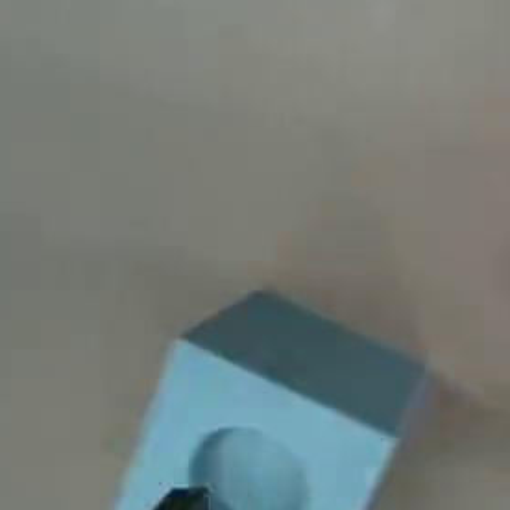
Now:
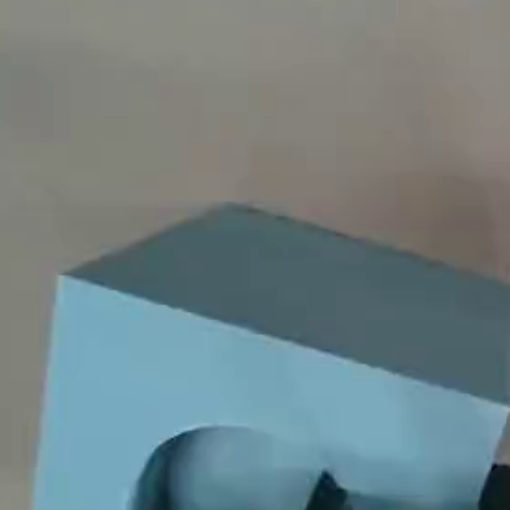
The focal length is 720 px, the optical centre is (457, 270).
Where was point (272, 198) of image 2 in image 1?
[279, 279]
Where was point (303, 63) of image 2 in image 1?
[305, 198]
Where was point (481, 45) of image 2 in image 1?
[414, 195]
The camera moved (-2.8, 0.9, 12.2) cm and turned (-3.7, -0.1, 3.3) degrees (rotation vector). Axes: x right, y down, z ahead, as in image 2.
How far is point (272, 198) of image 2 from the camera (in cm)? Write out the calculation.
Same point in image 1: (279, 279)
Lens distortion: small
With the camera's turn undone = (279, 279) rotated by (3.7, 0.1, -3.3) degrees = (280, 243)
Disparity in y = 243 − 198 = 45 px
Pixels from centre = 243 − 270 = -27 px
Depth = (focal length × move down − pixels from centre × move ahead) ÷ disparity = (720 × 0.9 − (-27) × 12.2) ÷ 45 = (648 − (-329.4)) ÷ 45 = 977.4 ÷ 45 = 21.7 cm
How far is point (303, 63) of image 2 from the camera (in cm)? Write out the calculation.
Same point in image 1: (305, 198)
Lens distortion: small
With the camera's turn undone = (305, 198) rotated by (3.7, 0.1, -3.3) degrees = (300, 160)
Disparity in y = 160 − 63 = 97 px
Pixels from centre = 160 − 270 = -110 px
Depth = (focal length × move down − pixels from centre × move ahead) ÷ disparity = (720 × 0.9 − (-110) × 12.2) ÷ 97 = (648 − (-1342)) ÷ 97 = 1990 ÷ 97 = 20.5 cm
